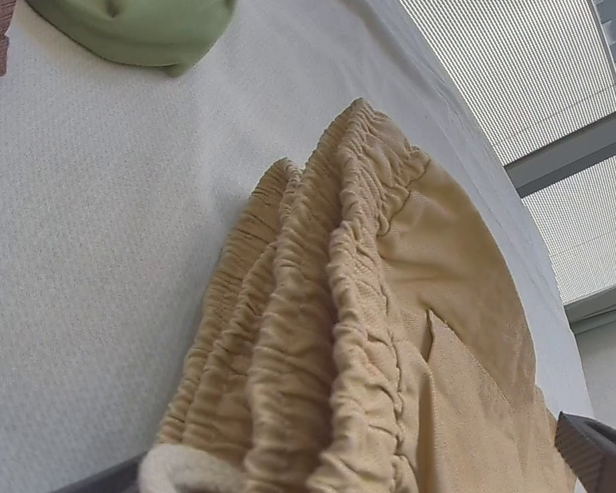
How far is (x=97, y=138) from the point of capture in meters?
0.099

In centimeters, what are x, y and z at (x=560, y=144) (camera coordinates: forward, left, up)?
(113.0, -99.9, 42.7)

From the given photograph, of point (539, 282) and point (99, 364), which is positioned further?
point (539, 282)

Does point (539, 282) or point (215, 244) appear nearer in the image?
point (215, 244)

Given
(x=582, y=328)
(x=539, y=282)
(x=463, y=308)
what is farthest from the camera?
(x=582, y=328)

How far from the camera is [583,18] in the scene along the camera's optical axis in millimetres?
777

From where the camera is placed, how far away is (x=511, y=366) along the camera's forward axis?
0.582 ft

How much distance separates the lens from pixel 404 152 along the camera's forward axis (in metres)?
0.105

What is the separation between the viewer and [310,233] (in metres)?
0.082

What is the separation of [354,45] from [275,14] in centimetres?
11.3

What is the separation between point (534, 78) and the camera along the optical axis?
0.986 m

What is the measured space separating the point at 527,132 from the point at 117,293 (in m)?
1.469

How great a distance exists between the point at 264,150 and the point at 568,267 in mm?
1892

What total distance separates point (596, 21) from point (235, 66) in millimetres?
1324

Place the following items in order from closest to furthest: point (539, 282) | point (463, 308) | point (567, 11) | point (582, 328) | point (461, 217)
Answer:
point (461, 217) → point (463, 308) → point (539, 282) → point (567, 11) → point (582, 328)

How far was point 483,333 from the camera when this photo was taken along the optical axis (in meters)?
0.159

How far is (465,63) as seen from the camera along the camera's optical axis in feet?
3.318

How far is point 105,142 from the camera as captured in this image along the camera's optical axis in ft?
0.330

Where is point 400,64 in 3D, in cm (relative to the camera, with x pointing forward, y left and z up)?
(39.9, -10.8, 23.3)

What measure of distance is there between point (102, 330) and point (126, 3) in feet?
0.334

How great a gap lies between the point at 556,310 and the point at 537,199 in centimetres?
68.5

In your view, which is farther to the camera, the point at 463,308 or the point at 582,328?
the point at 582,328

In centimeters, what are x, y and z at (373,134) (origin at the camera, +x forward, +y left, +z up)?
(10.0, -1.9, 3.4)
